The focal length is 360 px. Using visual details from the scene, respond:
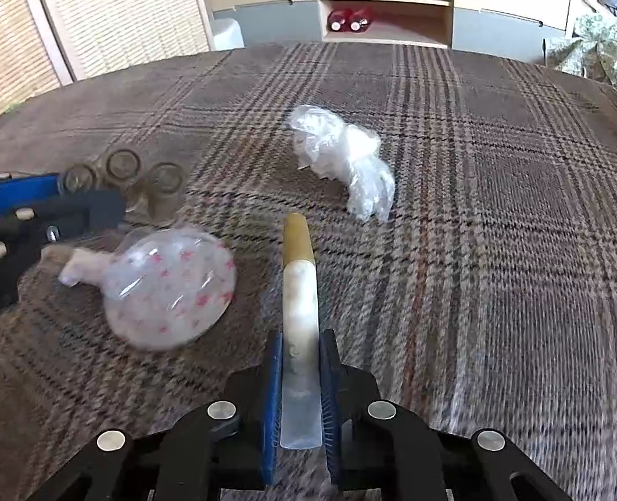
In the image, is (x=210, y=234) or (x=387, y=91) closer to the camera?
(x=210, y=234)

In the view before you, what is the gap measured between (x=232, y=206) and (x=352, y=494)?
15.4 cm

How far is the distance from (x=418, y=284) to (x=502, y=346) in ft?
0.152

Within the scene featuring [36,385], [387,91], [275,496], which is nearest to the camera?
[275,496]

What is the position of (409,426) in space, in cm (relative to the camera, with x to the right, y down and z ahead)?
(2.2, 3.7, 6.8)

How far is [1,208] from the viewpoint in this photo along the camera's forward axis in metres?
0.120

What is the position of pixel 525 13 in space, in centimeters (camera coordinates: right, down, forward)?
(78.5, -85.1, 89.3)

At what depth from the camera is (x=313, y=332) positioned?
0.119 meters

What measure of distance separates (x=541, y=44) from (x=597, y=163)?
48.56 inches

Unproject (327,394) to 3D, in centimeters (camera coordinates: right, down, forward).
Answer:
(0.5, 3.6, 8.4)

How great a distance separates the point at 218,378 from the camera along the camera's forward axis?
0.132 m

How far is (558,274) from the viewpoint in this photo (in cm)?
14.3

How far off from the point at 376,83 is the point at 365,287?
0.206 metres

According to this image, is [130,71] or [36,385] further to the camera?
[130,71]

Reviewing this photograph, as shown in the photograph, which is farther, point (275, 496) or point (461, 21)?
point (461, 21)

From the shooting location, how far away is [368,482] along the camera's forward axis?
61mm

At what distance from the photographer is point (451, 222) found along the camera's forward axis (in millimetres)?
171

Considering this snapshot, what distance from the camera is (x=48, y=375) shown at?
136 millimetres

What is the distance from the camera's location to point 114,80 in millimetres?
403

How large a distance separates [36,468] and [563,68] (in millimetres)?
1509

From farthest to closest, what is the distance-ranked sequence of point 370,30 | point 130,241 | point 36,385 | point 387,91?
1. point 370,30
2. point 387,91
3. point 130,241
4. point 36,385

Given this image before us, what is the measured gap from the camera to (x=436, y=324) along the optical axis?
138mm

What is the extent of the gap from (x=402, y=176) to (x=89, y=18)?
0.794 metres
